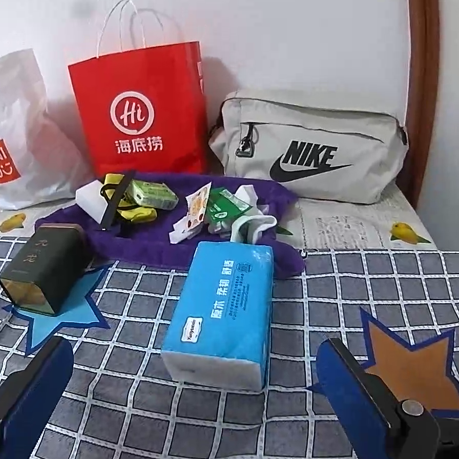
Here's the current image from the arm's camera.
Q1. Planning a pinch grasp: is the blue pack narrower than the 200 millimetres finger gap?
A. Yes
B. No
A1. A

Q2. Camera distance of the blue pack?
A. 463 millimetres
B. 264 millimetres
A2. B

